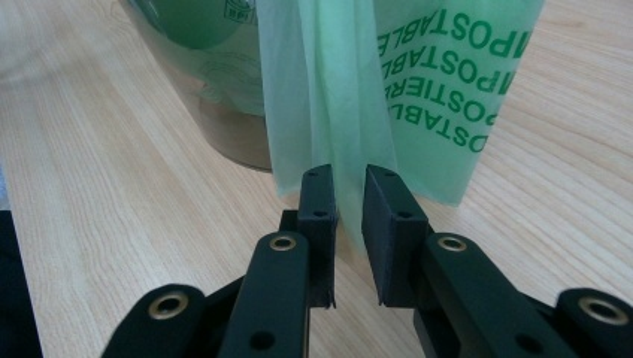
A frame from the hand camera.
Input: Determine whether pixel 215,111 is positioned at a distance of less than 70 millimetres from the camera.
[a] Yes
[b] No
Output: b
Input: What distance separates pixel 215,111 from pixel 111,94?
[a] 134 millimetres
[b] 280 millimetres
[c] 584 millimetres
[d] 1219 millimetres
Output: a
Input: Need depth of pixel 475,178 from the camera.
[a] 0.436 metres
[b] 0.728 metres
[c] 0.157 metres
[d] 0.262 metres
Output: c
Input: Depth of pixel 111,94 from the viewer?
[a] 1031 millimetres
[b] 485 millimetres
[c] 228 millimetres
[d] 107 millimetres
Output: c
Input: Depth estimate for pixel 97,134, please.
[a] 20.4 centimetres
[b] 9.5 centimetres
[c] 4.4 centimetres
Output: a
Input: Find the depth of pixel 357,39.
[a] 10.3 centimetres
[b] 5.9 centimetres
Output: a
